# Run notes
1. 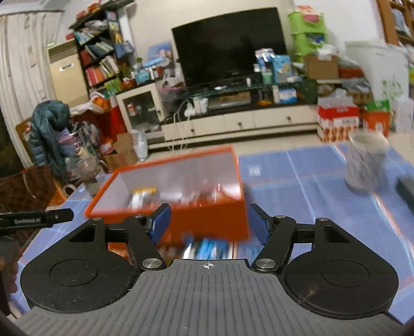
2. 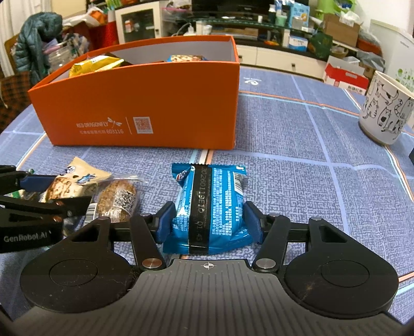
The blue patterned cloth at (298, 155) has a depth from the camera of 0.2 metres.
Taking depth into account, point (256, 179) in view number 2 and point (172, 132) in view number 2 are 0.1 metres apart.
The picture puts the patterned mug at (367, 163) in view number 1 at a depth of 0.3 metres.
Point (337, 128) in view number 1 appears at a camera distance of 1.2 metres.
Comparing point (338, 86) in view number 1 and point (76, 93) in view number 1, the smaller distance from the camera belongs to point (338, 86) in view number 1.
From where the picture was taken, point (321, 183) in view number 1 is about 0.4 metres away.
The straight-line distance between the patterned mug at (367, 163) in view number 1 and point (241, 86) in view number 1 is 1.4 metres.
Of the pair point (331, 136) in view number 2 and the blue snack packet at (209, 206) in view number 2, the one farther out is point (331, 136) in view number 2.
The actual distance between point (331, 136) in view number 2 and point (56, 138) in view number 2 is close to 0.4 metres.
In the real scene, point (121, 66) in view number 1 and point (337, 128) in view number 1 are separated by 2.2 metres, point to point.
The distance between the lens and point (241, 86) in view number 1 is 1.5 metres.
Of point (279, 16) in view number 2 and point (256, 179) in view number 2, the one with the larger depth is point (279, 16) in view number 2.
